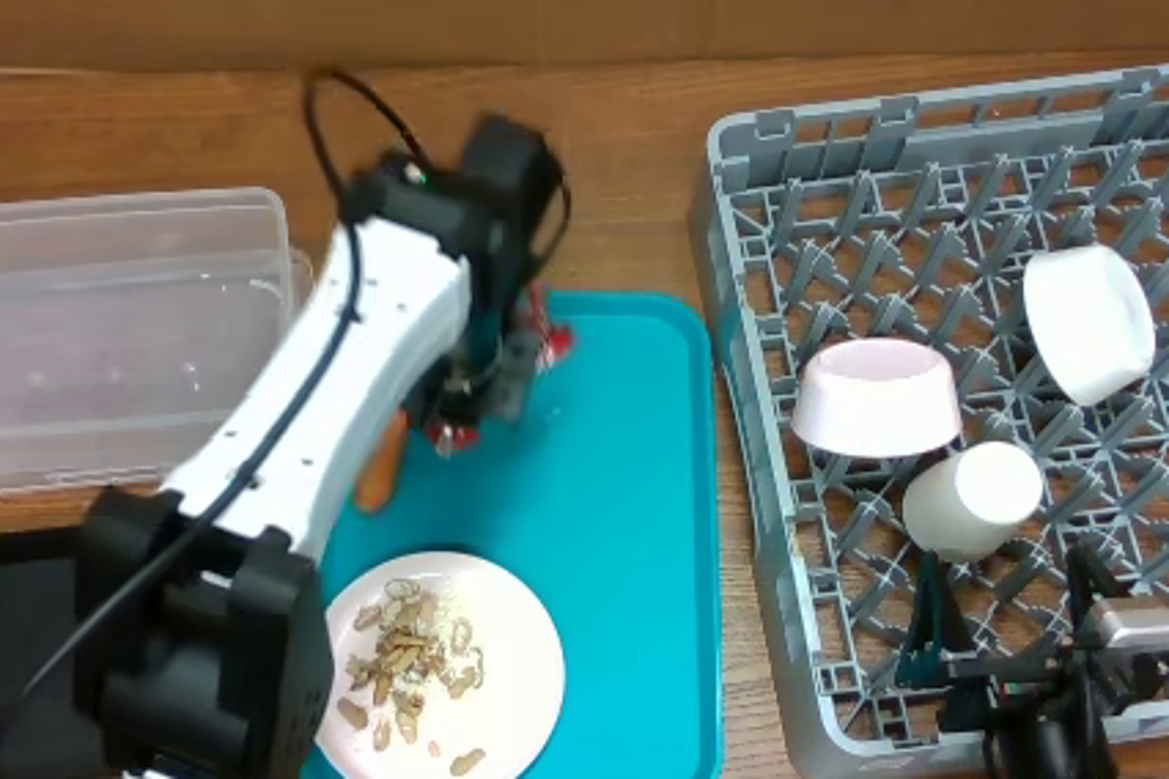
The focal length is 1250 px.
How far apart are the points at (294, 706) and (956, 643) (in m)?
0.372
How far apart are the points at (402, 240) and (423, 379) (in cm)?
17.5
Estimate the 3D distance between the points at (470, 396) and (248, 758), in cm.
30.9
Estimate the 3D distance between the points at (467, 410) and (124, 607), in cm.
30.9
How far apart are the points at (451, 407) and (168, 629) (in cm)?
27.8
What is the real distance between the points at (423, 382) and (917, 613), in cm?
32.3
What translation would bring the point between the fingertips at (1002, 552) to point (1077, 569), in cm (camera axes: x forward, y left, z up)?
0.6, -4.7, -1.0
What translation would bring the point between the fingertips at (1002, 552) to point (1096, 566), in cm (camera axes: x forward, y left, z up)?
-1.3, -5.1, -0.8
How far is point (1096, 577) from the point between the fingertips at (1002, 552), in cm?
5.4
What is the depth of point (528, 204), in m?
0.694
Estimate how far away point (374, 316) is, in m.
0.551
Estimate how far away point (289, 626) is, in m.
0.471
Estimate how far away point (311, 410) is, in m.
0.519
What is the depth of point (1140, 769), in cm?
60.2
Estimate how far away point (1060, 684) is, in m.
0.684
